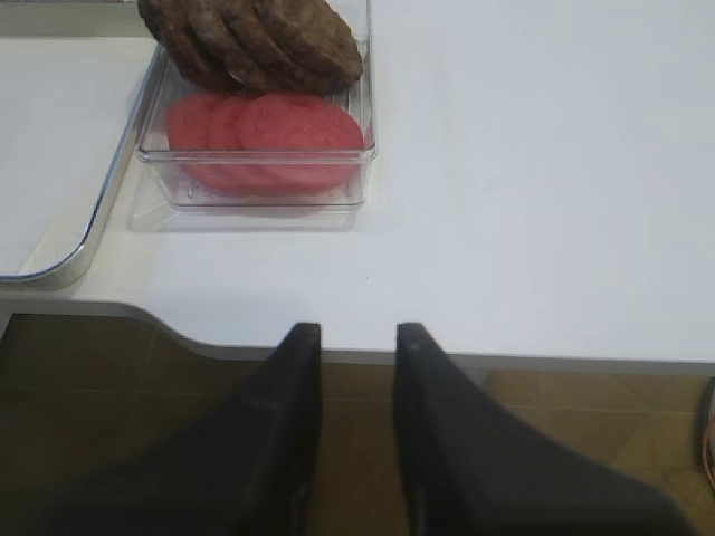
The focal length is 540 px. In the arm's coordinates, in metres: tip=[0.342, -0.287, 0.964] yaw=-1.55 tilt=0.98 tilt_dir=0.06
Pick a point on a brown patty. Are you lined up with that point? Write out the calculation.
Brown patty: at (308, 30)
Where the gripper would land if lowered vertically: (374, 494)
Gap right in the image: about -0.040 m
Gap up in the image: about 0.275 m
Image right, in the arm's axes = (cos(yaw), sin(yaw)) = (cos(-1.55), sin(-1.55)) = (0.021, -1.000)
Image up, in the arm's axes = (-sin(yaw), cos(yaw)) = (1.000, 0.021)
Move = gap right * image right + gap up * image up = -0.040 * (0.021, -1.000) + 0.275 * (1.000, 0.021) = (0.274, 0.046) m
New position = tip + move = (0.342, -0.287) + (0.274, 0.046) = (0.616, -0.241) m
Distance to move = sqrt(0.274^2 + 0.046^2) = 0.278 m
Lined up (within 0.02 m)? 0.278 >= 0.02, so no
